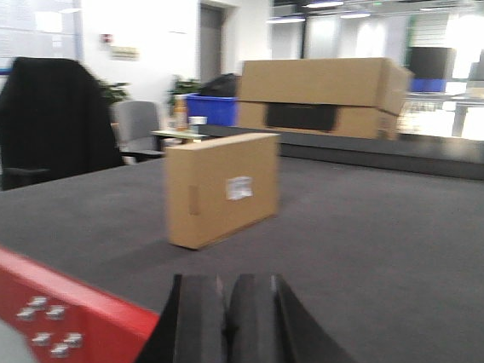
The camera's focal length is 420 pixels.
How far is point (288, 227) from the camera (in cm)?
69.6
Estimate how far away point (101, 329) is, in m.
0.434
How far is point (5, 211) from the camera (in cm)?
75.1
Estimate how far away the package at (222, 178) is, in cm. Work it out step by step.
Real size ~ 15.1 cm
Edge pixels: (221, 138), (224, 236)
Size in pixels = sqrt((224 - 221)**2 + (236 - 138)**2) = 98 px
Depth = focal length * real size / size in pixels = 420 * 15.1 / 98 = 64.7 cm
